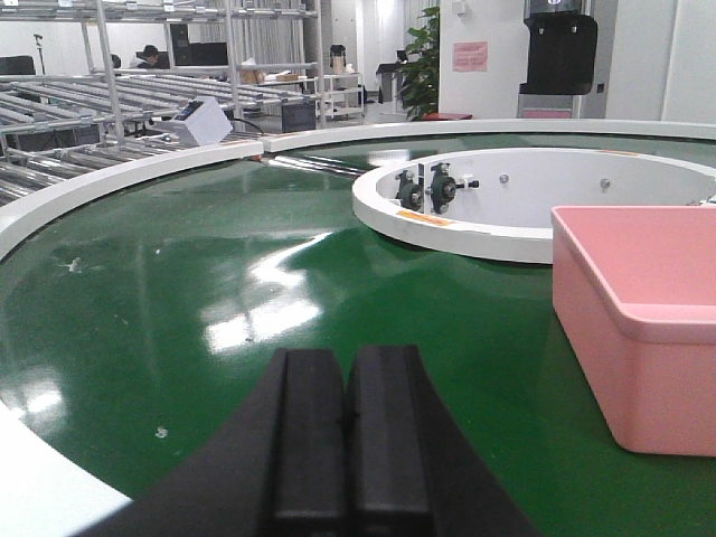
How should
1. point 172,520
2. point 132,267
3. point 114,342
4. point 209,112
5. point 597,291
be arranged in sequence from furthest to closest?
point 209,112
point 132,267
point 114,342
point 597,291
point 172,520

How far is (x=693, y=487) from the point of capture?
12.74 inches

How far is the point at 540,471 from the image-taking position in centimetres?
34.1

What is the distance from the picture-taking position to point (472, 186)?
114.9 cm

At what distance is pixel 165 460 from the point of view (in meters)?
0.361

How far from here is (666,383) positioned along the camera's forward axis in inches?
12.87

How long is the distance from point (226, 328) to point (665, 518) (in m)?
0.376

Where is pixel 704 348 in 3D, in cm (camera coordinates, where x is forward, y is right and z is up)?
(31.5, 20.3, -6.0)

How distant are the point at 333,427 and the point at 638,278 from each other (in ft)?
1.723

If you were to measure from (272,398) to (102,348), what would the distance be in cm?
45.8

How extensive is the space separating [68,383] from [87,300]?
16.9cm

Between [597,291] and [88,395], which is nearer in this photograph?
[597,291]

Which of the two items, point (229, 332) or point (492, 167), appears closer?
point (229, 332)

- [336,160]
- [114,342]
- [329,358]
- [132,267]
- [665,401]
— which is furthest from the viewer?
[336,160]

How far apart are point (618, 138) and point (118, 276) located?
1.386 metres

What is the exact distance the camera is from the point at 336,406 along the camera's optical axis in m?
0.100

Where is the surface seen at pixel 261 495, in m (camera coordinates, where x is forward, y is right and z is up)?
(0.074, -0.011, -0.033)

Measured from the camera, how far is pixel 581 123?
158.6 centimetres

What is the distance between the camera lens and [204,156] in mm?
1293

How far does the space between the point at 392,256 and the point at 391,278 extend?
0.216ft

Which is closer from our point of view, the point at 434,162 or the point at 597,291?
the point at 597,291

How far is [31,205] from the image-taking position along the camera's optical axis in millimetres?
871

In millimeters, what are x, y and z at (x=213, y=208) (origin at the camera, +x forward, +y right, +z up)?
(943, -226, 59)
